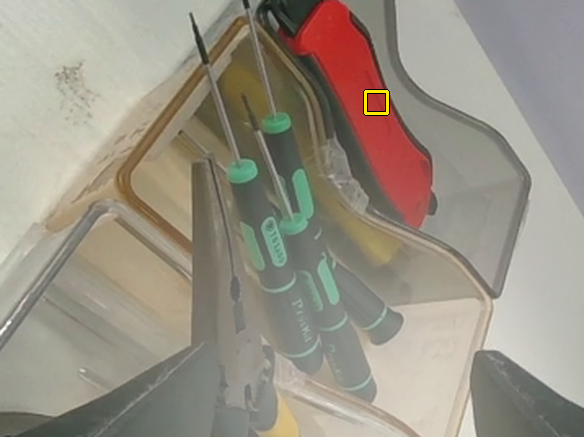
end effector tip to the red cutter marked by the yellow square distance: 13.9 centimeters.
